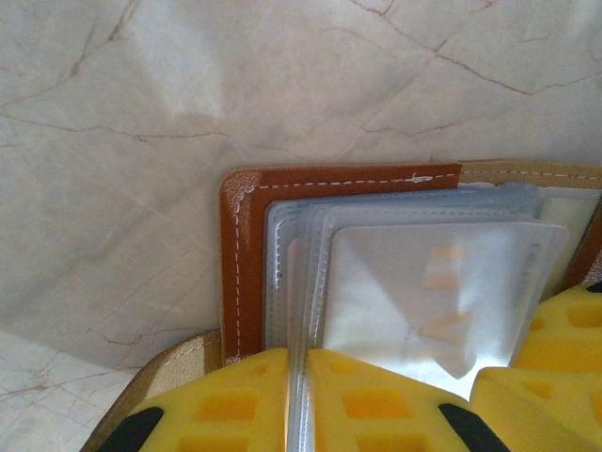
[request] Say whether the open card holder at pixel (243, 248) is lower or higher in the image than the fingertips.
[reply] higher
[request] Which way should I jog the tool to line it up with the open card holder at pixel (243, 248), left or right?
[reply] left
